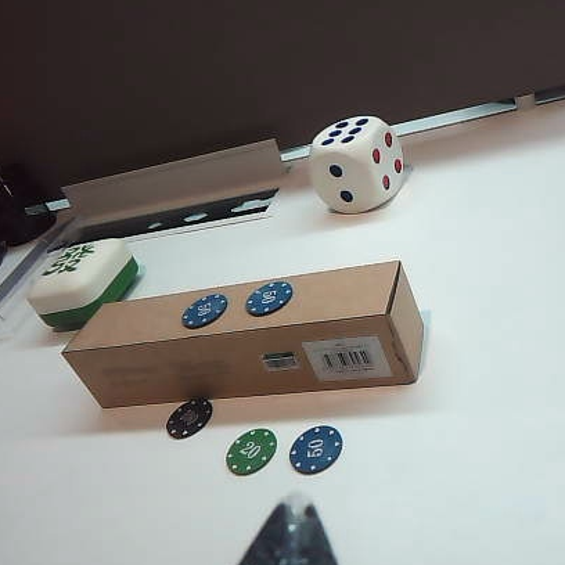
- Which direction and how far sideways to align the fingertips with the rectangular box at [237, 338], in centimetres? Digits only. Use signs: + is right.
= -8.6
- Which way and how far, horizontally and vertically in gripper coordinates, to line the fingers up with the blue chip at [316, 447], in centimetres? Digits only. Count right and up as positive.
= -2.3, -26.0
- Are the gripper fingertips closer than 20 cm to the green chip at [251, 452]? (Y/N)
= N
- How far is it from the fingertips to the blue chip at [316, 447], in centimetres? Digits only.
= 35.7
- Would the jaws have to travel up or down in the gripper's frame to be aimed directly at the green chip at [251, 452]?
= down
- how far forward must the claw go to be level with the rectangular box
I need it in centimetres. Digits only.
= 31.1
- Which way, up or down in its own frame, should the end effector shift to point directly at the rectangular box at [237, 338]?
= down
